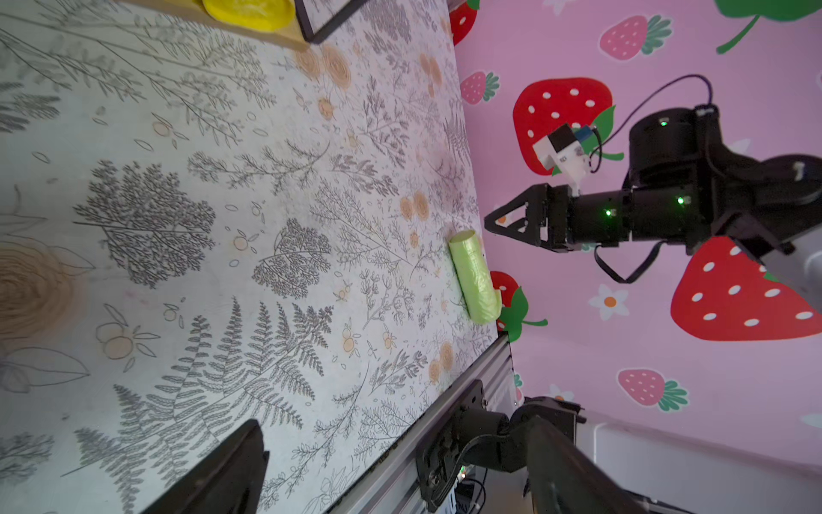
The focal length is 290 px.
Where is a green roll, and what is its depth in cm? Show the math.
Location: (483, 298)
Endpoints: (462, 231), (490, 321)
Apparent span = sqrt((490 - 462)^2 + (321 - 231)^2) = 94 px
Real span: about 14.2 cm
Distance = focal length * real span / apparent span = 290 * 14.2 / 94 = 43.8 cm
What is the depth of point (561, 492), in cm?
8.1
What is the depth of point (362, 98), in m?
0.33
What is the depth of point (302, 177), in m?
0.24
